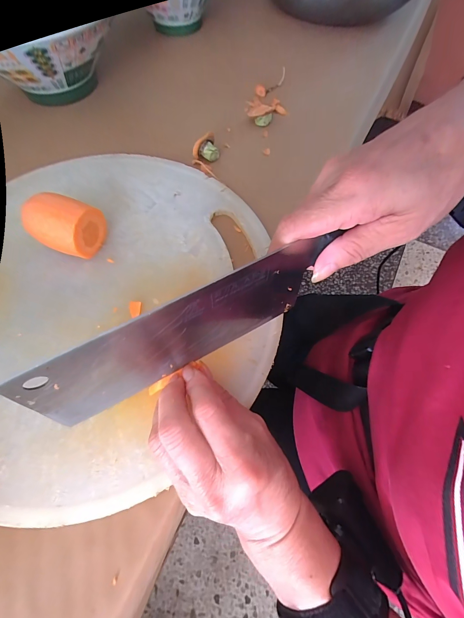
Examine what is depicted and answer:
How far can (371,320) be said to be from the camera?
0.296 m

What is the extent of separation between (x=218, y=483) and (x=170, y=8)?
58.5cm

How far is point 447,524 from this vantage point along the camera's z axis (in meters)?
0.129

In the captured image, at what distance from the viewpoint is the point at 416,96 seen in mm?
953

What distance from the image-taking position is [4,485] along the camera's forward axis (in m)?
0.192

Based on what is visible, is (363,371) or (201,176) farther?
(201,176)

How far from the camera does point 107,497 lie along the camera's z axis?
0.622 feet

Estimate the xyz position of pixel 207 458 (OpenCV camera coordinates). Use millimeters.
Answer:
(-14, 83, 153)

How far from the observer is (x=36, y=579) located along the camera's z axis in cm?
17.7

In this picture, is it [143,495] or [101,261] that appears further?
[101,261]

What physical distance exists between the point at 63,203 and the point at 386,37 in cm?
62.3

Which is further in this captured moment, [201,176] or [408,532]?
[201,176]

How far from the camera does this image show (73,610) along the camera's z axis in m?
0.171

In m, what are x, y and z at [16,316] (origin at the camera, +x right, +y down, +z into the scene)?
(-0.191, 0.007, 0.245)

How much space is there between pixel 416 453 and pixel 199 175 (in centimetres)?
31.6

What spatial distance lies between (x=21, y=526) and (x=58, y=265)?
20.5cm

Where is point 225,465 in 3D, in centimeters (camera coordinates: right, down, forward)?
(-0.3, 8.5, 15.0)

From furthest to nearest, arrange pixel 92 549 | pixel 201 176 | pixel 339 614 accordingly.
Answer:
pixel 201 176 > pixel 92 549 > pixel 339 614

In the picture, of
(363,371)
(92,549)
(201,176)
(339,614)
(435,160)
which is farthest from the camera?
(201,176)

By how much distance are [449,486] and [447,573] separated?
3.5 cm

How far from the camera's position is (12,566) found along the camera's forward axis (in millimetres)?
179

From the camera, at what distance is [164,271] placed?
0.860 ft

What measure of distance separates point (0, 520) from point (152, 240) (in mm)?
241
